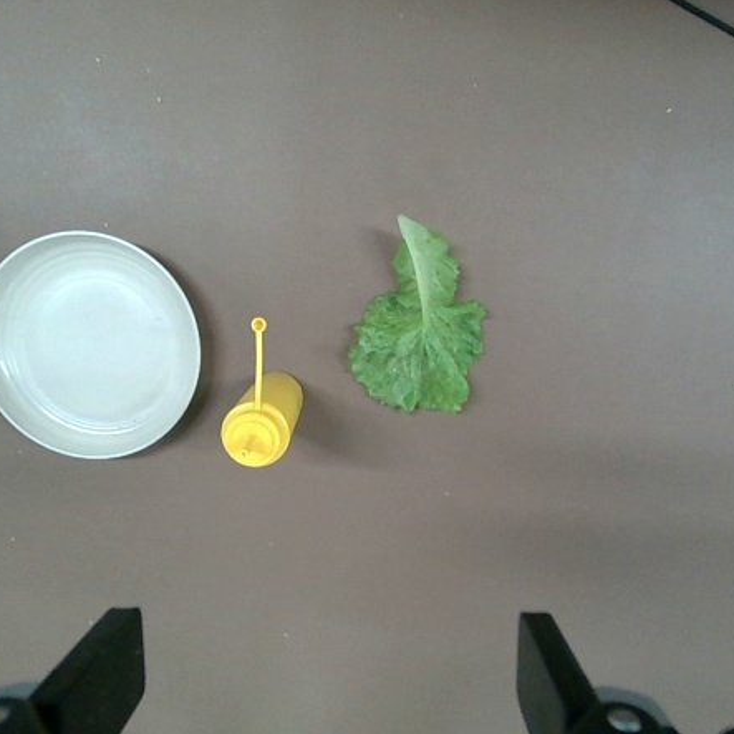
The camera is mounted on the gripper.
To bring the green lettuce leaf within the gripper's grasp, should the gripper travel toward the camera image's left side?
No.
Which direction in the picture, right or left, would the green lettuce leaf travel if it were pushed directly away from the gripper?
Right.
